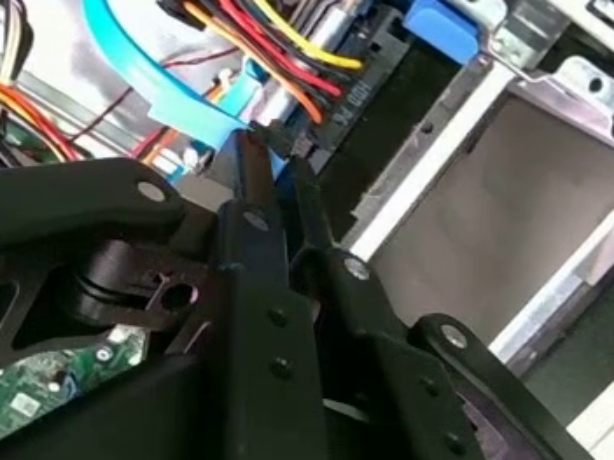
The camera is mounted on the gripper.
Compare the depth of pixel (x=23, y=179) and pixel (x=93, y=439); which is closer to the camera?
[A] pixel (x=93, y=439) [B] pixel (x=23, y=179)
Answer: A
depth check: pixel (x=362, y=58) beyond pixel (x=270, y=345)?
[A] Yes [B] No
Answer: A
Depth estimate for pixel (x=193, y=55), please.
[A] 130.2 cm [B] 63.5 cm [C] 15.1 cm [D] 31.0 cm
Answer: D
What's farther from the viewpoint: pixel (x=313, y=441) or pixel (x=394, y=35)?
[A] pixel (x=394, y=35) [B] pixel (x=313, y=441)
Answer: A
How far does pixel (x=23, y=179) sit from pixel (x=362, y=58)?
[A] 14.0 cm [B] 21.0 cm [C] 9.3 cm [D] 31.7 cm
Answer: C
